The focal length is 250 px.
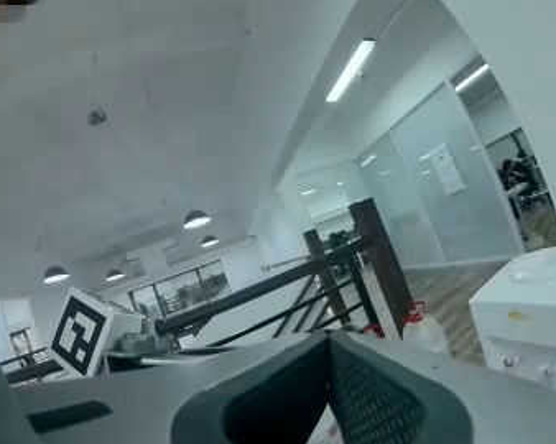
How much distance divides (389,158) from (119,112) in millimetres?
3969

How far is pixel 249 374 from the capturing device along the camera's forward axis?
0.249 ft

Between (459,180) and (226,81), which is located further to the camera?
(226,81)

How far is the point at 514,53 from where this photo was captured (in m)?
0.456

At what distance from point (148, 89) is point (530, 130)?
3.537 metres

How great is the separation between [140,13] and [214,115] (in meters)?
1.931

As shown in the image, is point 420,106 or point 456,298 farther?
point 420,106

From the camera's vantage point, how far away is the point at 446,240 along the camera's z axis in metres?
3.077

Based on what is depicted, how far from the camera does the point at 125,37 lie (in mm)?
1966

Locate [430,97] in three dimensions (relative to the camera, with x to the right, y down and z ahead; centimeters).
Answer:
(195.8, -166.8, 264.0)

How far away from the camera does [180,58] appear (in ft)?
8.198

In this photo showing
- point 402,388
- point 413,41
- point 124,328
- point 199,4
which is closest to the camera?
point 402,388

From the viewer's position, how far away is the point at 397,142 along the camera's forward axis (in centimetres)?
342.5

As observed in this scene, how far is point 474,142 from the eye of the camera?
228.8 centimetres

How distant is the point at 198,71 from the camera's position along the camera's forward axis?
9.131ft

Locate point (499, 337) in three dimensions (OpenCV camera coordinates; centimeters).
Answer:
(50.9, 28.8, 41.1)

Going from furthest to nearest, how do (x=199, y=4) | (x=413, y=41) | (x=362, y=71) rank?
(x=362, y=71)
(x=413, y=41)
(x=199, y=4)

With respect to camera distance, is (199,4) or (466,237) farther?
(466,237)

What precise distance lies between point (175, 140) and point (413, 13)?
382.6cm

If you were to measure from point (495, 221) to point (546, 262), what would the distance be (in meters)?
2.717

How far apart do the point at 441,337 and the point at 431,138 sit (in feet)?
9.104

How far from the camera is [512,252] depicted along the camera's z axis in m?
2.120

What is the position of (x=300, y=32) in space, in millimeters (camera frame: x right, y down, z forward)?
(104, -1314, 1451)
